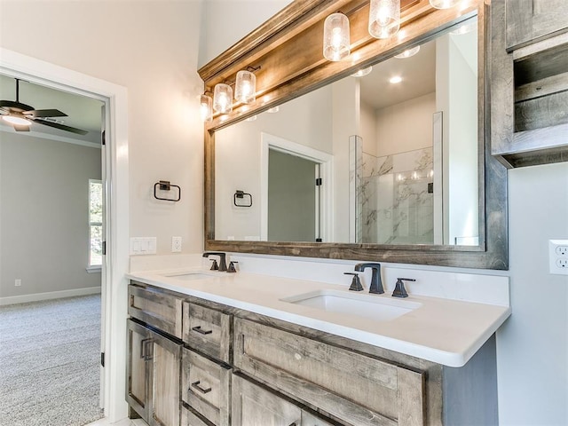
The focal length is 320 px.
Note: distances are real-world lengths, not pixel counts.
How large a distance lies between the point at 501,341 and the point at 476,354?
0.77 feet

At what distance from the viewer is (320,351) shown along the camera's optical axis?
0.94 metres

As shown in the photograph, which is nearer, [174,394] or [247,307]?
[247,307]

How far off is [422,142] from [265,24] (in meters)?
1.20

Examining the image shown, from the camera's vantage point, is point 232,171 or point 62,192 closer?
point 232,171

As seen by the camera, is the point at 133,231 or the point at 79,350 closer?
the point at 133,231

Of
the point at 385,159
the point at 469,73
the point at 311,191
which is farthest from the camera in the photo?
the point at 311,191

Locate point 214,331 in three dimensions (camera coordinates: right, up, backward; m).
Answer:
(-0.29, -0.50, -1.32)

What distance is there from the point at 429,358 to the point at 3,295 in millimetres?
6119

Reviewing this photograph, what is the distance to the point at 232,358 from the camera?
1.23 m

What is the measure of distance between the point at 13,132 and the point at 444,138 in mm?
6059

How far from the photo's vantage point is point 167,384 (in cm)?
159

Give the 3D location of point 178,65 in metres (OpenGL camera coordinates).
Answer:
(-0.78, 1.09, -2.33)

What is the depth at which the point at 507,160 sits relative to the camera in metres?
0.99

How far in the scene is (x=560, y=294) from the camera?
100cm

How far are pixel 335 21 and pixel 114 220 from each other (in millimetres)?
1684

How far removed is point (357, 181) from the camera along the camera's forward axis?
61.4 inches

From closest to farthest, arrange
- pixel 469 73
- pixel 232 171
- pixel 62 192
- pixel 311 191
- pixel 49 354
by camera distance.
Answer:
pixel 469 73 < pixel 311 191 < pixel 232 171 < pixel 49 354 < pixel 62 192

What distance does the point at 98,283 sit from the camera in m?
5.71

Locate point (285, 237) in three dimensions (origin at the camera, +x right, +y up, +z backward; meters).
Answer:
(0.01, -0.15, -1.90)

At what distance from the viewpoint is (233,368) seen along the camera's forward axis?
1.23 metres

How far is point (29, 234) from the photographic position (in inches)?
196

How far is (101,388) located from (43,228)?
13.8ft
